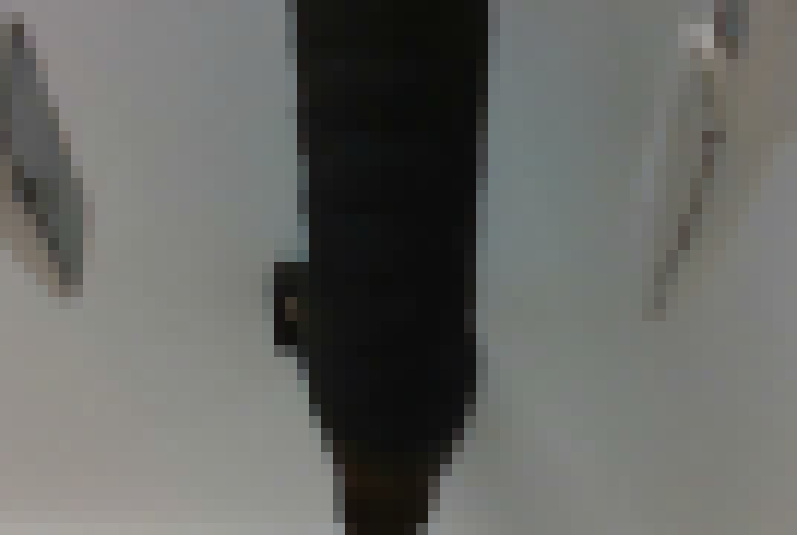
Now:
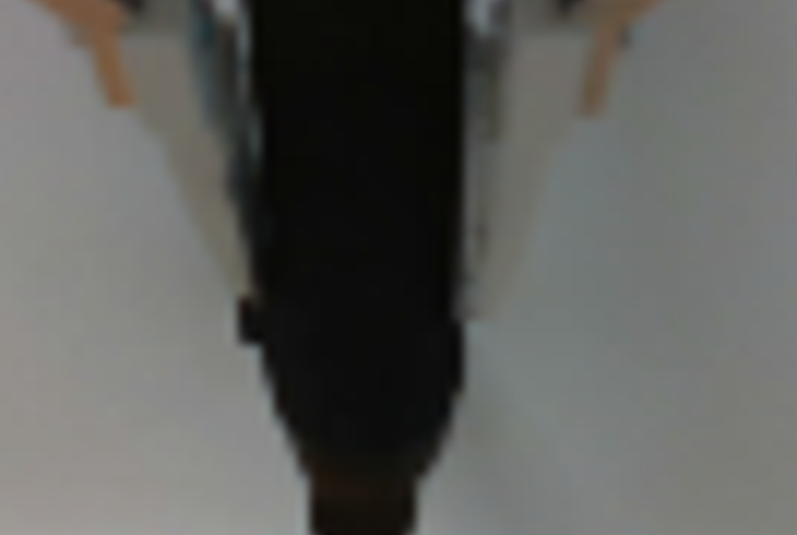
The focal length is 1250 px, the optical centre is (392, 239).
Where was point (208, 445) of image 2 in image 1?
[239, 437]
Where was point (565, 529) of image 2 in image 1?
[569, 524]
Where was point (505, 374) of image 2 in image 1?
[517, 378]
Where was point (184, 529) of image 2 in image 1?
[214, 514]
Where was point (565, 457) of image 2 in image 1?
[570, 457]
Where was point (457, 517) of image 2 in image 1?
[469, 510]
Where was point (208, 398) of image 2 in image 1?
[240, 393]
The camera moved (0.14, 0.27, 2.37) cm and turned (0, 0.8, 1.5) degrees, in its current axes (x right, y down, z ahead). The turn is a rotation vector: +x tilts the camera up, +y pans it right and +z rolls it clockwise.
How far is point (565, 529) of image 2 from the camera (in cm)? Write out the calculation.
Same point in image 1: (569, 524)
Lens distortion: small
Without the rotation = (569, 524) rotated by (0, -0.8, -1.5) degrees = (559, 519)
Disparity in y = 519 − 529 = -10 px
Pixels from centre = 519 − 239 = 280 px
Depth = (focal length × move down − pixels from centre × move ahead) ÷ disparity = (1250 × 0.27 − 280 × 2.37) ÷ (-10) = (337.5 − 663.6) ÷ (-10) = -326.1 ÷ (-10) = 32.6 cm
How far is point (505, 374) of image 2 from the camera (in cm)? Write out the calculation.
Same point in image 1: (517, 378)
Lens distortion: small
Without the rotation = (517, 378) rotated by (0, -0.8, -1.5) degrees = (503, 375)
Disparity in x = 503 − 505 = -2 px, too small to triangulate
Depth by eye ≈ 29.9 cm
